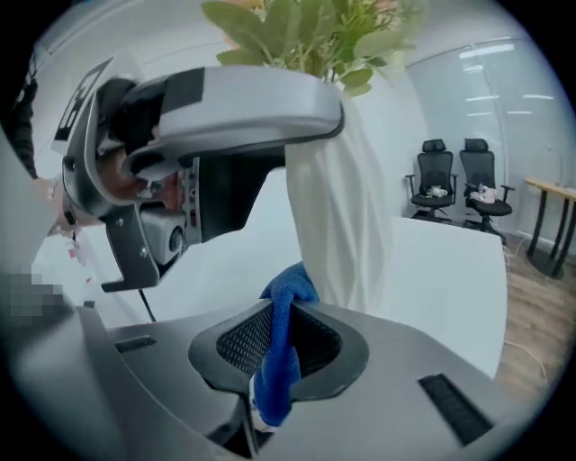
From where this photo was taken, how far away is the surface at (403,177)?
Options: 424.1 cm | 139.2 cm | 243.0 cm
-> 139.2 cm
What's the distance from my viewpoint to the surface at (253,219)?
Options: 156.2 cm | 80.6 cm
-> 80.6 cm
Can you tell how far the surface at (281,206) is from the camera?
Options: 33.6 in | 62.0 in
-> 33.6 in
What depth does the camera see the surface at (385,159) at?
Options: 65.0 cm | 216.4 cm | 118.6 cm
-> 118.6 cm
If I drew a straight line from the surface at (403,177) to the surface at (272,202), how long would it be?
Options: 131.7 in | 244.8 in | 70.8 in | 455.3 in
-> 70.8 in
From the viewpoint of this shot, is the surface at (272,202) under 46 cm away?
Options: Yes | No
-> No
